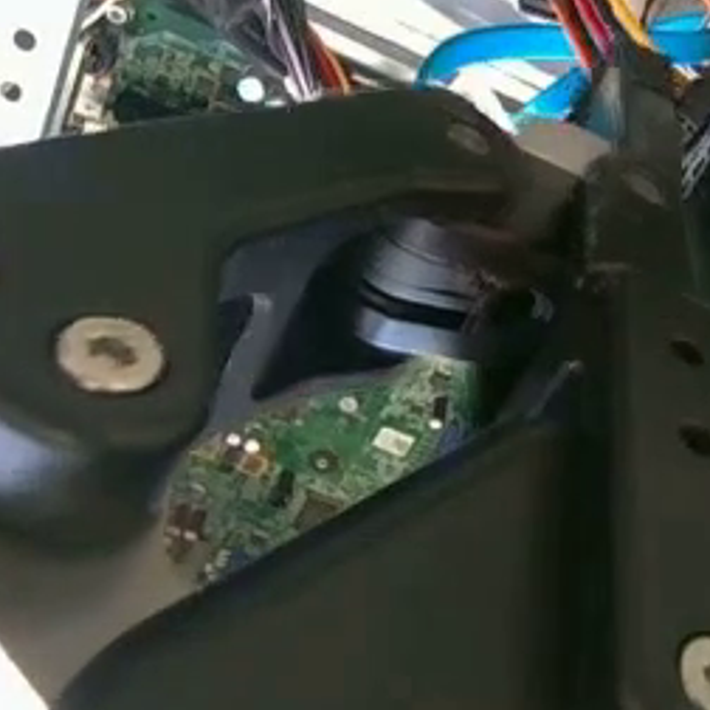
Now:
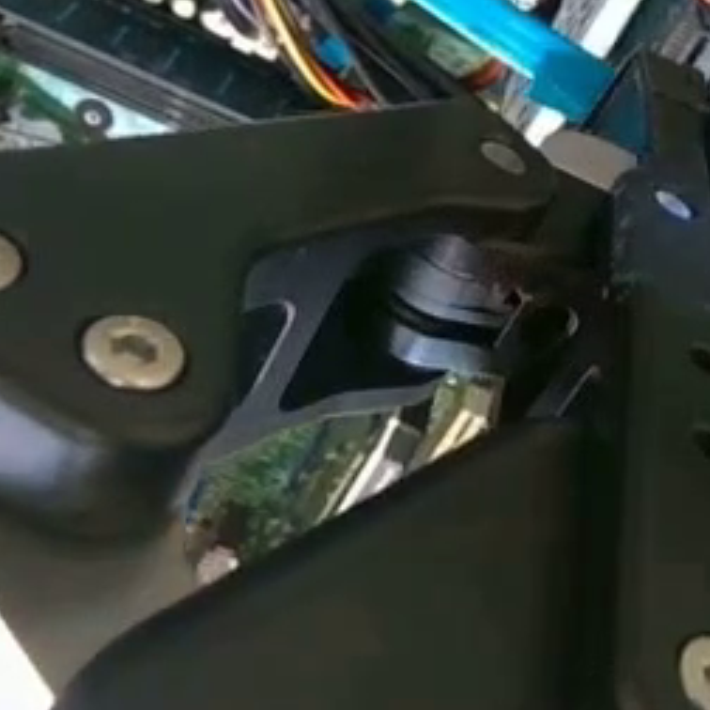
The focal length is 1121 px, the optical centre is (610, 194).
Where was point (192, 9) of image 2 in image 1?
hidden
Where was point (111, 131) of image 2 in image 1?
hidden
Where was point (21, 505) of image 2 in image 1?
on the gripper
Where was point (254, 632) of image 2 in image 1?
on the gripper
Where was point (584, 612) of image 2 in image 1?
on the gripper
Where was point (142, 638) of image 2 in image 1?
on the gripper
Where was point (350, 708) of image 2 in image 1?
on the gripper
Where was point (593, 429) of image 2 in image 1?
on the gripper
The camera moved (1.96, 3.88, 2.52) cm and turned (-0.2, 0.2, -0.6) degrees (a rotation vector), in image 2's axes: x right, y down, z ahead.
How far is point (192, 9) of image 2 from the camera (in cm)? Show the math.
Match in image 1: hidden, so can't triangulate
Depth by eye ≈ 31.8 cm
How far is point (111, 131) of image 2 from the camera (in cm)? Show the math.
Match in image 1: hidden, so can't triangulate
Depth by eye ≈ 35.3 cm
